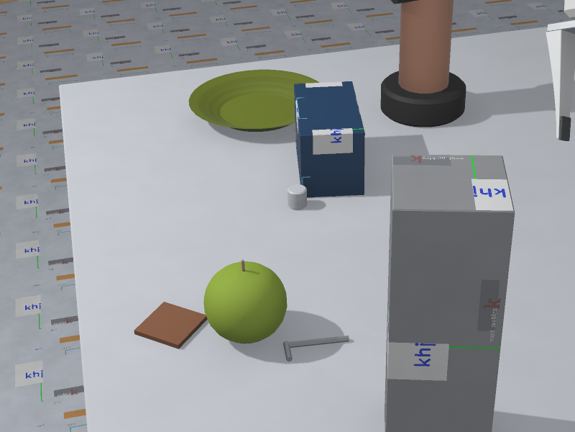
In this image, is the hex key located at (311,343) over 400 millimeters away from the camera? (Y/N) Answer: Y.
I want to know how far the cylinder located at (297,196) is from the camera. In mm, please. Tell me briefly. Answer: That's 995 millimeters.
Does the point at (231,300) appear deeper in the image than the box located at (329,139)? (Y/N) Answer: N.
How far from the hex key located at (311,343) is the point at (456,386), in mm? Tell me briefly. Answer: It comes to 191 millimeters.
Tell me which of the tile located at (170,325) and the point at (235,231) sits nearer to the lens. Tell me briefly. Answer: The tile located at (170,325) is nearer the lens.
